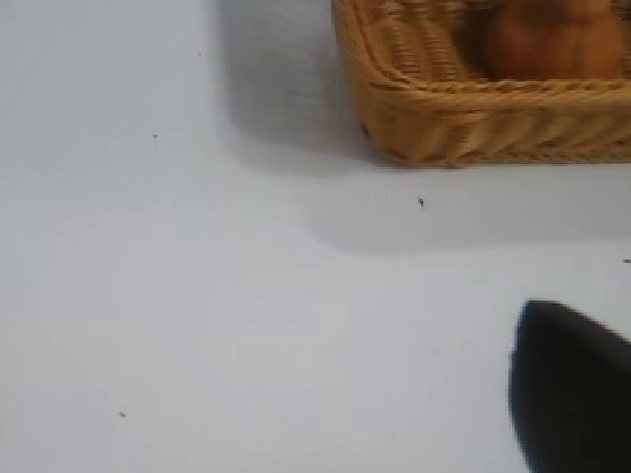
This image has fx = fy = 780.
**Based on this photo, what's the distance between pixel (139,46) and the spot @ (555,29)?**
26.6 centimeters

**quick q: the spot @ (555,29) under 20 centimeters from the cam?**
no

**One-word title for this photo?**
Tabletop

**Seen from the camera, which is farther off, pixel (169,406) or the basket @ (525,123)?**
the basket @ (525,123)

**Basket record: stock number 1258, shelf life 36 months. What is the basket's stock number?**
Stock number 1258

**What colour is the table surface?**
The table surface is white.

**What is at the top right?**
It is a woven basket with a rounded orange-brown object inside.

